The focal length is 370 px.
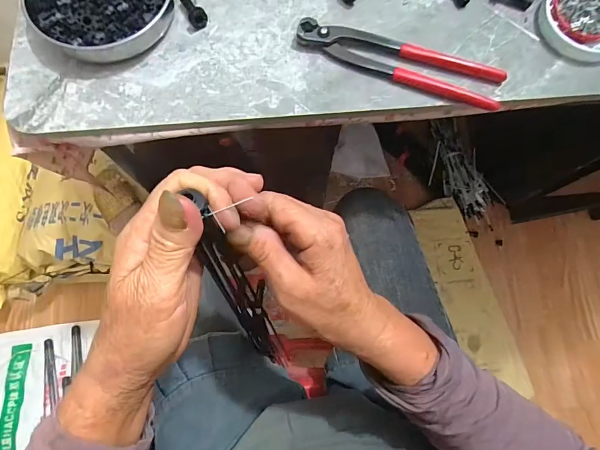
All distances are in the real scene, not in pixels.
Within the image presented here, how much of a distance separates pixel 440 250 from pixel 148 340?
3.518 feet

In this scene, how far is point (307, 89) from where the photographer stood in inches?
14.27

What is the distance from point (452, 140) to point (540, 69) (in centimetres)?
84.2

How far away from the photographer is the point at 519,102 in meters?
0.378

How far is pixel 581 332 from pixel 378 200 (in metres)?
1.002

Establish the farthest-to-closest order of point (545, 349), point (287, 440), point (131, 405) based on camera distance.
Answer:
point (545, 349) → point (287, 440) → point (131, 405)

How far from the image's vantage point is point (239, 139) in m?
0.994

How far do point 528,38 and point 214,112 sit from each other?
0.317 meters

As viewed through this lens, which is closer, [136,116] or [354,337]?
[354,337]

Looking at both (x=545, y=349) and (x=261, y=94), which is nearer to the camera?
(x=261, y=94)

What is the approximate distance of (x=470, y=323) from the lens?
105.1cm

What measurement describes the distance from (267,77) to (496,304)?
0.969 m

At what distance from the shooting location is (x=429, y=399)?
0.250m

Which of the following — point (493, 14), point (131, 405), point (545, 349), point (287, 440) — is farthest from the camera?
point (545, 349)

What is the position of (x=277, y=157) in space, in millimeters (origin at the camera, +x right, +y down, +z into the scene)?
(-63, -184, 1020)

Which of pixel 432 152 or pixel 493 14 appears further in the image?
pixel 432 152

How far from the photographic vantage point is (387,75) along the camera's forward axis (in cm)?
36.3

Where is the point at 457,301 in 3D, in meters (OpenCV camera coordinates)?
(0.450, 0.222, 1.060)

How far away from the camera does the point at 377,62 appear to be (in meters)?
0.367

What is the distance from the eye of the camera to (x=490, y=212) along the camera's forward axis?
3.673 feet

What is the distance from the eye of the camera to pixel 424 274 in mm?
495

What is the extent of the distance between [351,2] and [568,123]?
2.446 feet

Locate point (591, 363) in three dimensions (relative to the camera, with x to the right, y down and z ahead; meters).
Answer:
(0.883, 0.423, 1.123)
